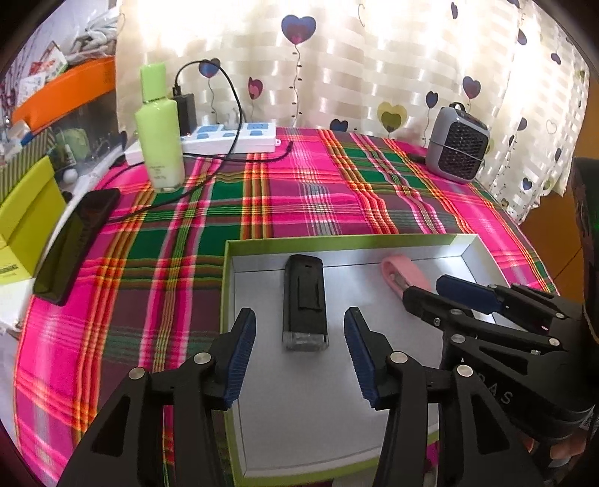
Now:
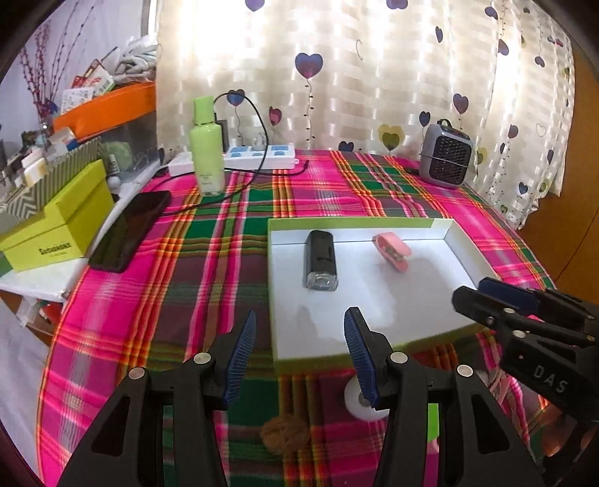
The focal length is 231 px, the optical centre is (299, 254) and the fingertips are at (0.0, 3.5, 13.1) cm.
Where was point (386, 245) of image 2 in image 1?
[394, 273]
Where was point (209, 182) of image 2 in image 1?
[162, 175]
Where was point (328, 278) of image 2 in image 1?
[314, 341]
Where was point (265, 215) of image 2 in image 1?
[230, 223]
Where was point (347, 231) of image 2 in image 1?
[343, 253]
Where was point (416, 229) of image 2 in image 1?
[432, 247]
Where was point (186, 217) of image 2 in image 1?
[133, 224]
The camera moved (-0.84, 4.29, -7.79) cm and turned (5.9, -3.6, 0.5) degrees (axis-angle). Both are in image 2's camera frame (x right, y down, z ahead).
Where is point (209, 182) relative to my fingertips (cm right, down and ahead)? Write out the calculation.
In image 1: (162, 175)
Lens distortion: too large to triangulate
Estimated depth: about 31.3 cm
Right of the camera: about -13.3 cm
Down from the camera: about -10.8 cm
Offset = (right, down, depth) - fingertips = (-13.3, -10.8, 31.3) - (0.0, 3.5, 13.1) = (-13.3, -14.3, 18.2) cm
Would the fingertips close on that exact spot? no
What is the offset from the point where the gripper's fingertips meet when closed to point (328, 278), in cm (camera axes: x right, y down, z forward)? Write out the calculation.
In image 1: (314, 341)
Lens distortion: small
Corrected for the turn = (314, 341) rotated by (-5.9, 3.6, -0.5) degrees = (331, 370)
Disparity in y = 370 - 278 = 92 px
Pixels from centre = 370 - 254 = 116 px
Depth = (focal length * move down - pixels from centre * move ahead) / disparity = (231 * 4.29 - 116 * (-7.79)) / 92 = (990.99 - (-903.64)) / 92 = 1894.63 / 92 = 20.6 cm
Right of the camera = (x - centre x) * depth / focal length = (328 - 299) * 20.6 / 231 = 2.6 cm
Down from the camera = (y - centre y) * depth / focal length = (278 - 254) * 20.6 / 231 = 2.1 cm
Offset = (right, down, depth) - fingertips = (2.6, 2.1, 20.6) - (0.0, 3.5, 13.1) = (2.6, -1.4, 7.5) cm
Would the fingertips close on that exact spot? no
